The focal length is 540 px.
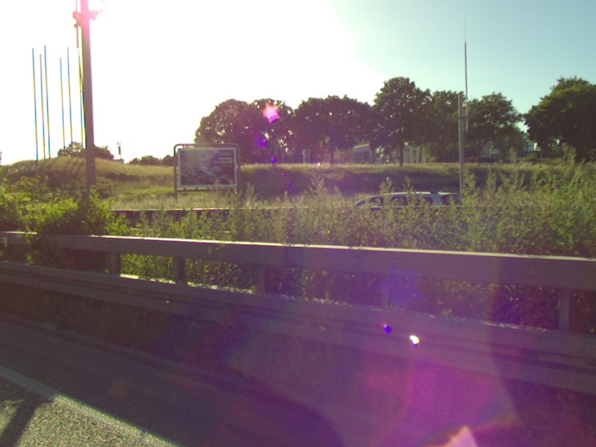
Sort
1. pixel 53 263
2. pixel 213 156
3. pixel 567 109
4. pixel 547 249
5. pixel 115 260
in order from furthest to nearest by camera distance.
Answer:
pixel 213 156, pixel 567 109, pixel 53 263, pixel 115 260, pixel 547 249

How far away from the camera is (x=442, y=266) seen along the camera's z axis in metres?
3.78

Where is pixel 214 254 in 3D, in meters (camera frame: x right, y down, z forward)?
(-0.82, 0.29, 5.30)

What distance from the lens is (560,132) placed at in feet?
209

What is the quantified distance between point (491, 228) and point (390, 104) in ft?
254

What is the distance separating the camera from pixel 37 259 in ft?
25.7

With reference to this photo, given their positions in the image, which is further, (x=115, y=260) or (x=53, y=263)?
(x=53, y=263)

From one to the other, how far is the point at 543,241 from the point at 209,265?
3.98 meters

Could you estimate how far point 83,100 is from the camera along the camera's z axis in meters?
9.03

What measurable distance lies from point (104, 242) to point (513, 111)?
73835 mm

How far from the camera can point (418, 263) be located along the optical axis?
12.8 feet

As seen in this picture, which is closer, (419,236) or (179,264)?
(419,236)

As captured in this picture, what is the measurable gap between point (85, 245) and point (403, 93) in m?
76.5

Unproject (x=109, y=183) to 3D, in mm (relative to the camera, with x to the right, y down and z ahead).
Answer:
(-27665, -5691, 79225)

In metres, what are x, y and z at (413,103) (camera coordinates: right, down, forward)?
(16.87, -17.02, 77.75)

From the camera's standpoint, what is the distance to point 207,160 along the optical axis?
2760 inches

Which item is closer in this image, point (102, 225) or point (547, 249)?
point (547, 249)

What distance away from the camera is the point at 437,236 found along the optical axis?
4.99m

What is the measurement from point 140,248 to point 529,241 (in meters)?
4.09

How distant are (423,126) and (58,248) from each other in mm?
74438

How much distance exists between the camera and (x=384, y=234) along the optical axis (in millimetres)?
5150

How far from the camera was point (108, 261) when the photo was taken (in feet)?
24.8

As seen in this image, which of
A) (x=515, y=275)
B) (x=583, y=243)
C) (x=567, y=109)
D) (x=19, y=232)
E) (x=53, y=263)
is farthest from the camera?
(x=567, y=109)
